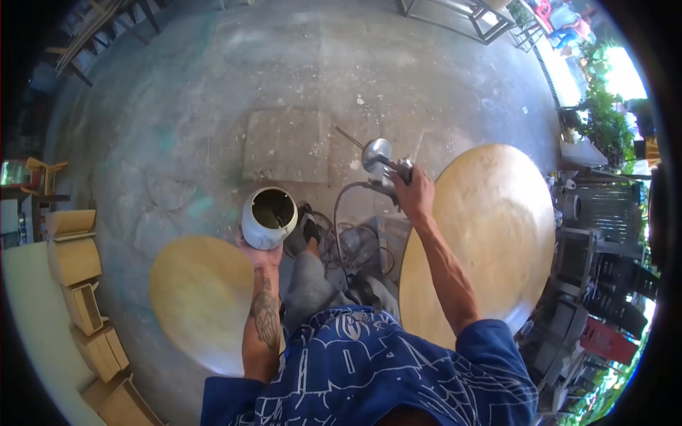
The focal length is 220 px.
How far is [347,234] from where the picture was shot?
1.25 metres

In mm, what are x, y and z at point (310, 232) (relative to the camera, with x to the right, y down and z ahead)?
(-131, 78, 1186)

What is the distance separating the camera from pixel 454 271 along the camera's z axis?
13.94 inches

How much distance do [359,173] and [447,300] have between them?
3.287ft

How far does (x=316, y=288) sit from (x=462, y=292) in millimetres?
420

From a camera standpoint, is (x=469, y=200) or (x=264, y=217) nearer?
(x=264, y=217)

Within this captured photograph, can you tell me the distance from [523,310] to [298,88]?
75.34 inches

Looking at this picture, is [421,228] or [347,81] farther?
[347,81]

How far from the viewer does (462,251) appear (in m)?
0.76

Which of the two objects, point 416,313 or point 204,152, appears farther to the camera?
point 204,152

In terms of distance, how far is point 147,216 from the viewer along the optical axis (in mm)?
1134

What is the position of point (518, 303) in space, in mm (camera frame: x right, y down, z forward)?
(1027, 480, 819)

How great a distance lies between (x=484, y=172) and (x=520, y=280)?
648 millimetres

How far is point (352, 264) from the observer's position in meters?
1.25

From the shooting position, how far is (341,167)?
1248mm

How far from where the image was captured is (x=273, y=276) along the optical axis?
470 millimetres

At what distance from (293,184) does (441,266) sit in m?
0.97

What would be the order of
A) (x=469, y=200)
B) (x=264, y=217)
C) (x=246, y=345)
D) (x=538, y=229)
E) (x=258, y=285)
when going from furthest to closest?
(x=538, y=229) → (x=469, y=200) → (x=264, y=217) → (x=258, y=285) → (x=246, y=345)

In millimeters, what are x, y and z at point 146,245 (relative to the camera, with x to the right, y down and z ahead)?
(-1416, 203, 1170)

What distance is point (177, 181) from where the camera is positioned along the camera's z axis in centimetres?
116.4

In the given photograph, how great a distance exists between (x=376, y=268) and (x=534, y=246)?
3.221 feet

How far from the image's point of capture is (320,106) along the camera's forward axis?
117.0 centimetres

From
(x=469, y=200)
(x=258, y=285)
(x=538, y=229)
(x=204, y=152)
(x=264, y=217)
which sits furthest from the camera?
(x=204, y=152)
